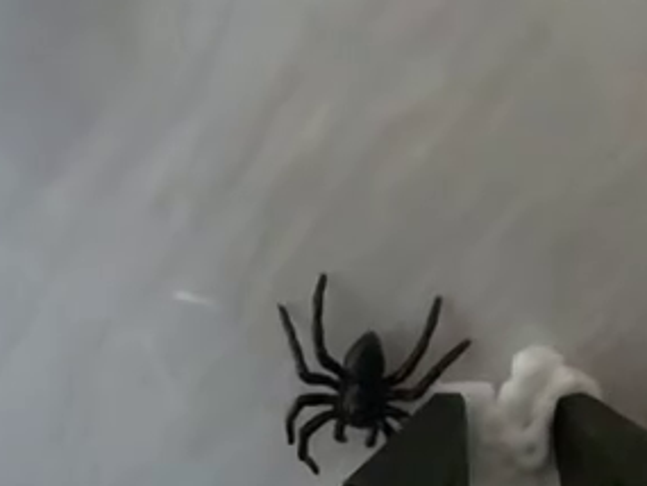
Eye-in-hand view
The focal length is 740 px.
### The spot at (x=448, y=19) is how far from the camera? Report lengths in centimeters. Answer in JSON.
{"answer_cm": 9.1}

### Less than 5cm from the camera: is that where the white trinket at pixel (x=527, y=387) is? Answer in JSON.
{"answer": false}

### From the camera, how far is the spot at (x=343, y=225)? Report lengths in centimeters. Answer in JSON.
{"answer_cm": 10.2}

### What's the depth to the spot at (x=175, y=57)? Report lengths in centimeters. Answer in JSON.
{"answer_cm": 10.2}

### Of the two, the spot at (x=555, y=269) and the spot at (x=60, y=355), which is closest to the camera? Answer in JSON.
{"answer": "spot at (x=555, y=269)"}

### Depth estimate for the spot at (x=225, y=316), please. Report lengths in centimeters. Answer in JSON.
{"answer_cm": 11.1}

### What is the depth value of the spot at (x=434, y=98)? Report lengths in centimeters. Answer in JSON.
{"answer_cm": 9.4}

